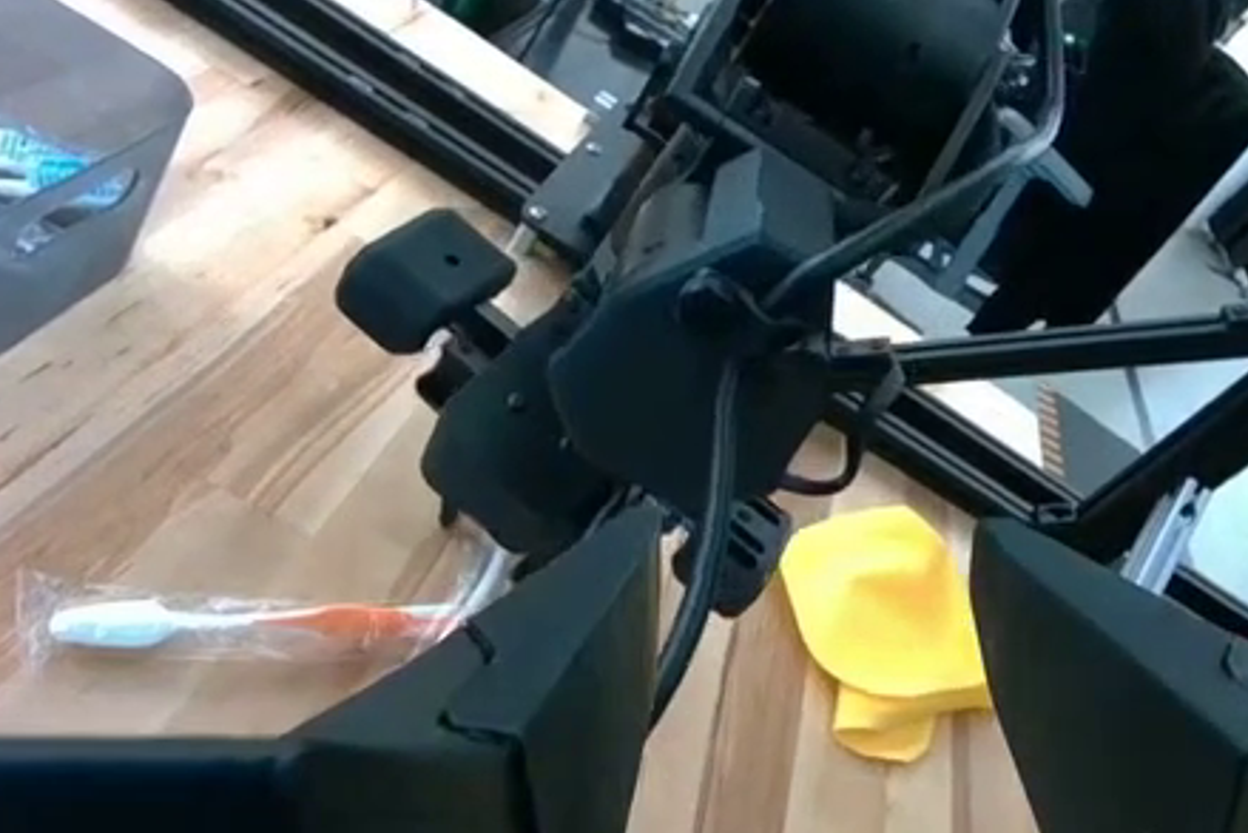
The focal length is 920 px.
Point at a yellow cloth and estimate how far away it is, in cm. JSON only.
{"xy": [879, 592], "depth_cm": 46.5}
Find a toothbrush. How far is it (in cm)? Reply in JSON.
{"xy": [126, 621], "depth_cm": 29.3}
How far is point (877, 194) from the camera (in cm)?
24.4
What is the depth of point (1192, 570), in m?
0.688
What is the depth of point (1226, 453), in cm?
55.7
